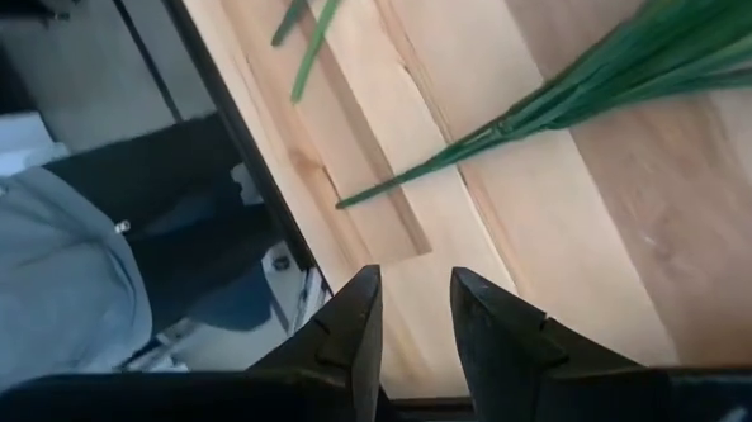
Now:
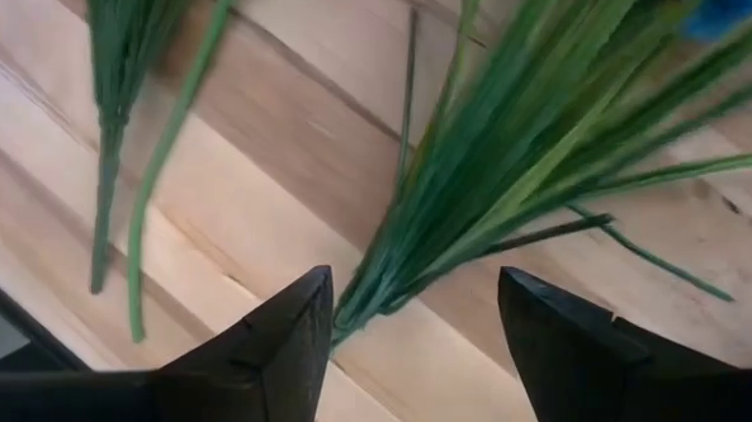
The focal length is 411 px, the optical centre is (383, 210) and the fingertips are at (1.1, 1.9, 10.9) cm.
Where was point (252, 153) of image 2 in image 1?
out of view
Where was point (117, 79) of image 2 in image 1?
out of view
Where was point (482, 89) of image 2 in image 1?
out of view
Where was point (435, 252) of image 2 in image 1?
[627, 85]
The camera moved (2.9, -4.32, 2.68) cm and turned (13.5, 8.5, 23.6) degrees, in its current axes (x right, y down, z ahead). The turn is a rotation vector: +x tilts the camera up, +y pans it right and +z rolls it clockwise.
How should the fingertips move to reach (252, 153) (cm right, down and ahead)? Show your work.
Match in image 1: out of view, so can't triangulate
Depth ≈ 15.2 cm
Right of the camera = (x − centre x) × depth ÷ focal length = (252 − 383) × 15.2 ÷ 411 = -4.8 cm
Down from the camera = (y − centre y) × depth ÷ focal length = (153 − 210) × 15.2 ÷ 411 = -2.1 cm
From the fingertips = (right, down, depth) − fingertips = (-4.8, -2.1, 15.2) − (1.1, 1.9, 10.9) = (-5.9, -4.0, 4.3) cm
Would closing now pinch that exact spot? no
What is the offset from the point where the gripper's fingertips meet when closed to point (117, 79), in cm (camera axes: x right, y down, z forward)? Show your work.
Match in image 1: out of view, so can't triangulate
Depth ≈ 14.2 cm
Right of the camera = (x − centre x) × depth ÷ focal length = (117 − 383) × 14.2 ÷ 411 = -9.2 cm
Down from the camera = (y − centre y) × depth ÷ focal length = (79 − 210) × 14.2 ÷ 411 = -4.5 cm
From the fingertips = (right, down, depth) − fingertips = (-9.2, -4.5, 14.2) − (1.1, 1.9, 10.9) = (-10.3, -6.4, 3.3) cm
Would closing now pinch that exact spot? no
